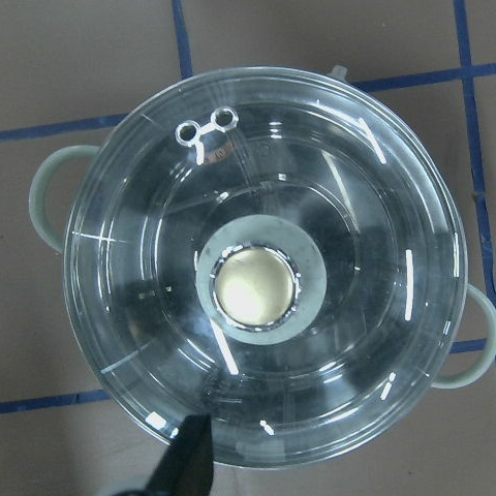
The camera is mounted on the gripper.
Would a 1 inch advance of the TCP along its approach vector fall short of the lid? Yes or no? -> yes
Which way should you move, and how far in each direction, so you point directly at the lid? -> 1.5 inches to the left and 1.9 inches up in the gripper's own frame.
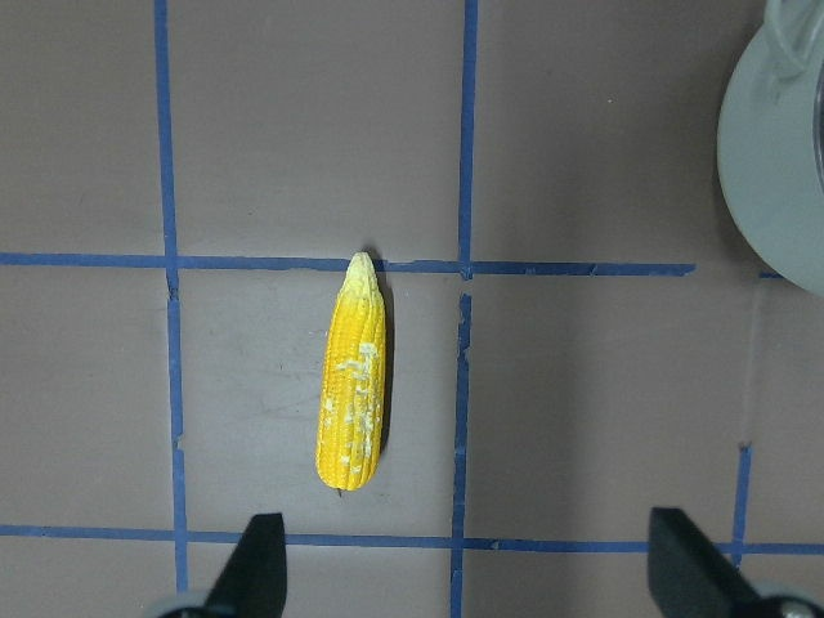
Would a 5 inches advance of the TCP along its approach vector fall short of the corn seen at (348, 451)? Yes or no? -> yes
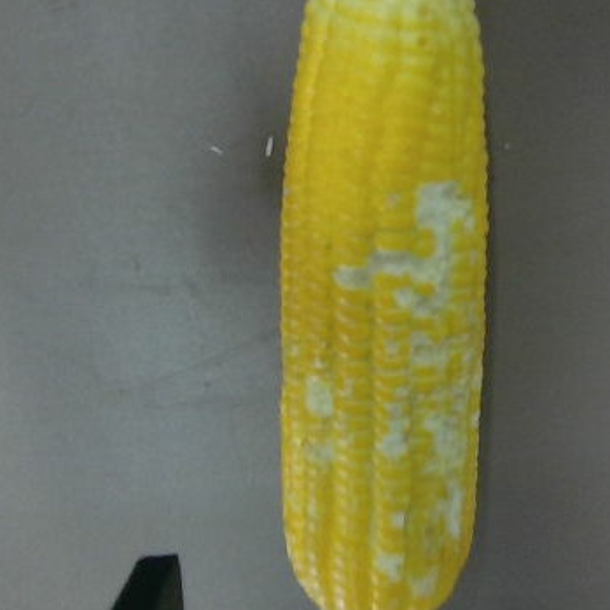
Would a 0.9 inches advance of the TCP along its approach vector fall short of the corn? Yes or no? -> no
